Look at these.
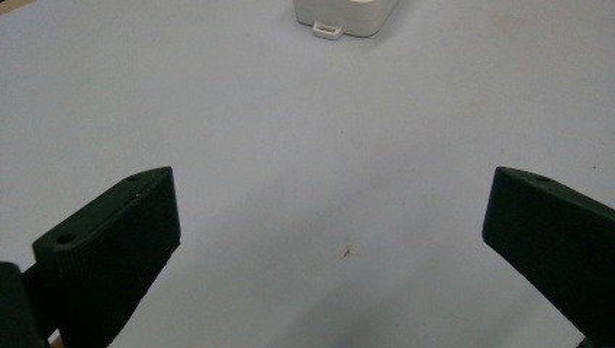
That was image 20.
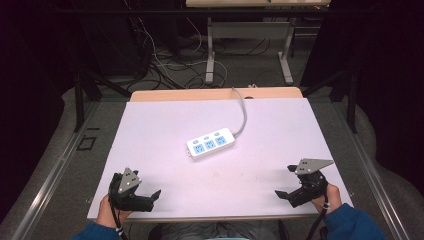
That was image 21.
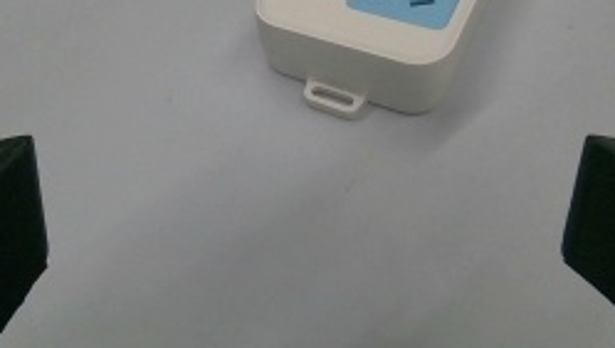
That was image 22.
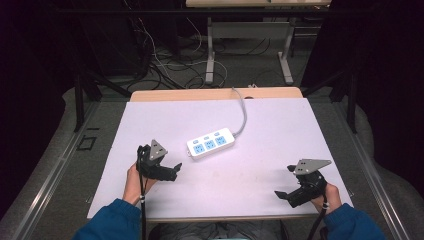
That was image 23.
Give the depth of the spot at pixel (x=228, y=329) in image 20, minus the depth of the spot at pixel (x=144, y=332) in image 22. -23 mm
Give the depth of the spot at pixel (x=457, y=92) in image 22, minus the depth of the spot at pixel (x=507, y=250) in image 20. 107 mm
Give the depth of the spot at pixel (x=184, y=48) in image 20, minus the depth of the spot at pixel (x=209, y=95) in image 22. 49 mm
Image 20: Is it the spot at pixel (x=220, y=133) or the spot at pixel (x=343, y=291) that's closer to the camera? The spot at pixel (x=343, y=291)
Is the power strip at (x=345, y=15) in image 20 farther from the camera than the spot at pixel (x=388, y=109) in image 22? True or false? True
